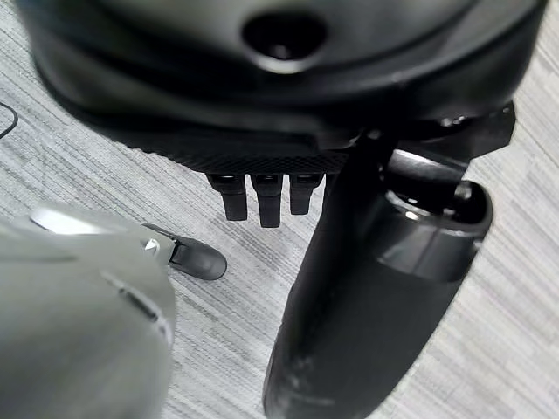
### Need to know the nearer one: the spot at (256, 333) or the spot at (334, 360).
spot at (334, 360)

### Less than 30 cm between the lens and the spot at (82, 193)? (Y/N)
N.

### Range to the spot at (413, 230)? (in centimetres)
5.7

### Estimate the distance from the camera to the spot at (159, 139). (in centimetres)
6.2

